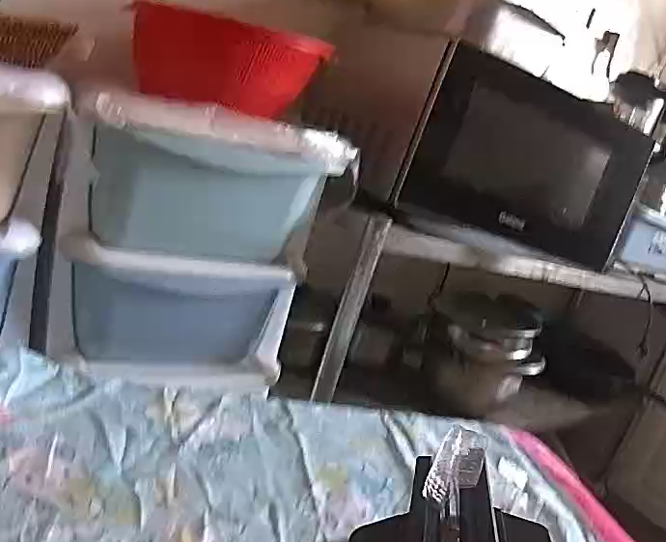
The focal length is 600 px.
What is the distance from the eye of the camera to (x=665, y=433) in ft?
4.923

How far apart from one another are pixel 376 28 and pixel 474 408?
2.395ft

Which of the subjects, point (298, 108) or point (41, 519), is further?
point (298, 108)

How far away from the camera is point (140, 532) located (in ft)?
1.417

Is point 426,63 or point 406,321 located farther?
point 406,321

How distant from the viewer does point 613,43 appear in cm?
141.5

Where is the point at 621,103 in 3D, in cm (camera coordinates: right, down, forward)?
(59.7, -37.4, 113.3)

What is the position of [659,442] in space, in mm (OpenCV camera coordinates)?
(956, 496, 1513)

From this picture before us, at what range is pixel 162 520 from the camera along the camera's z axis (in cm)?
45.3

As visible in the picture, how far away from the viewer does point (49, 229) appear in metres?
0.681

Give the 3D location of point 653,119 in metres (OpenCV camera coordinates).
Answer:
(0.669, -0.344, 1.116)

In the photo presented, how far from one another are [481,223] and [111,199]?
20.46 inches

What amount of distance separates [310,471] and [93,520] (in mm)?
233

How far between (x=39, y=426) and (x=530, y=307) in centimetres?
113.3

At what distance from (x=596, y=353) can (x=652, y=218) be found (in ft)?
1.535

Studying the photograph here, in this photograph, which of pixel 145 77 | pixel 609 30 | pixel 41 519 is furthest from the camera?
pixel 609 30

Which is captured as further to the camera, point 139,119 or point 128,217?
point 128,217

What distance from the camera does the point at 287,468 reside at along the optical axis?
57.8 cm

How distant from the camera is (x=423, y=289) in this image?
139.4cm

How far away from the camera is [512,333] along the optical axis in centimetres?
108.6

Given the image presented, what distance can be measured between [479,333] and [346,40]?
0.593 meters

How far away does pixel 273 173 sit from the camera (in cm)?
71.6

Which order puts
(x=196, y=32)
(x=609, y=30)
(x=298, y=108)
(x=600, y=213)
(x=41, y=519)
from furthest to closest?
1. (x=609, y=30)
2. (x=298, y=108)
3. (x=600, y=213)
4. (x=196, y=32)
5. (x=41, y=519)
